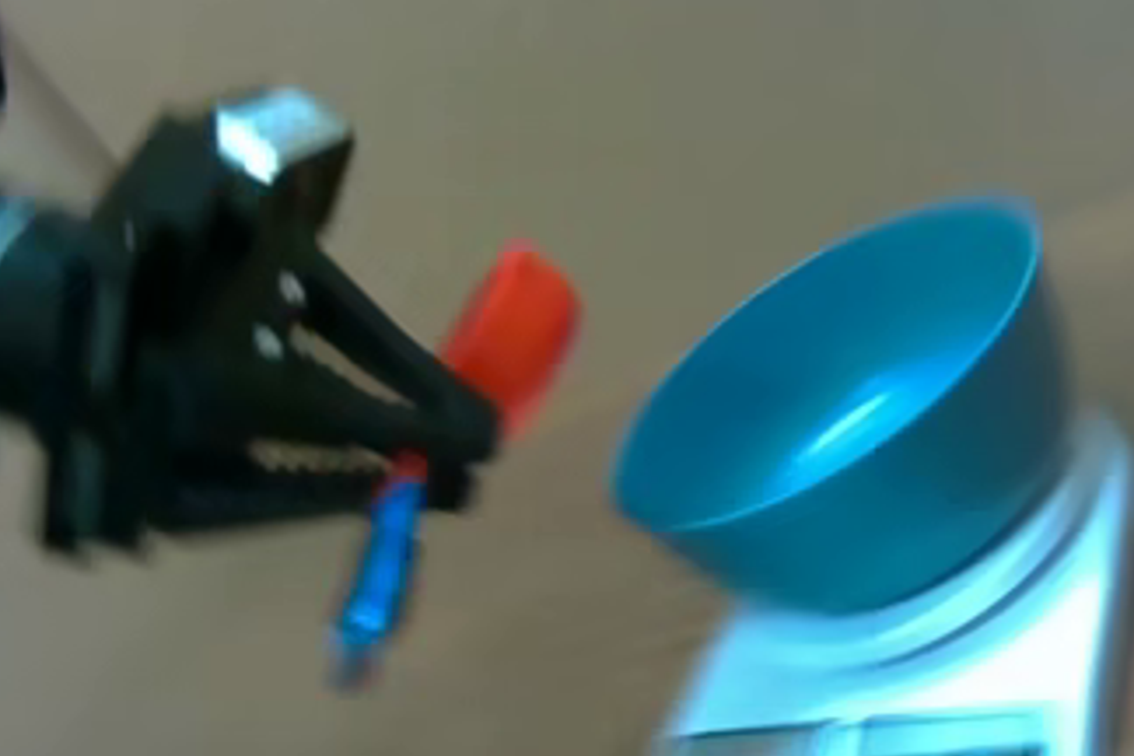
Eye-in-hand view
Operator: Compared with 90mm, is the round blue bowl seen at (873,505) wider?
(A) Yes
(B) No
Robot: (A) Yes
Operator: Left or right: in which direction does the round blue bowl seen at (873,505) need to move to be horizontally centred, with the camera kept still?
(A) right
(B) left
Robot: (B) left
